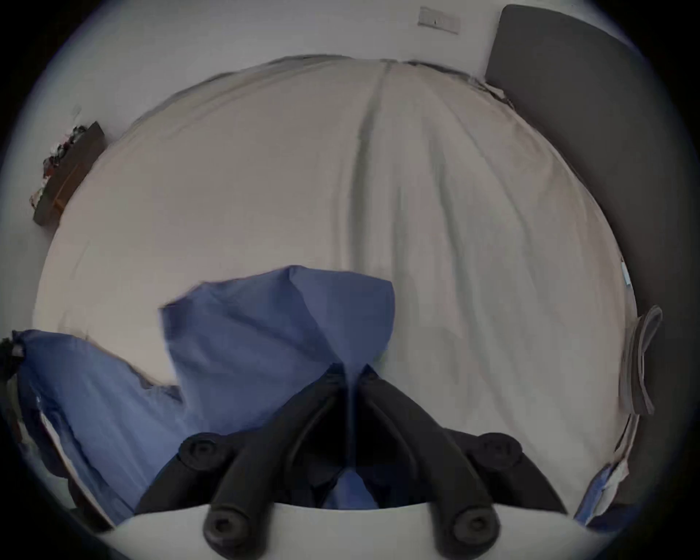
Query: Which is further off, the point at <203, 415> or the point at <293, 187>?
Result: The point at <293, 187>.
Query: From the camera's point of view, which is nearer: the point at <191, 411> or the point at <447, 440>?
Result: The point at <447, 440>.
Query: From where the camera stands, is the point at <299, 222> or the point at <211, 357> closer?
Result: The point at <211, 357>.
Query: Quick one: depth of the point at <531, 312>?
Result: Approximately 13.2cm.
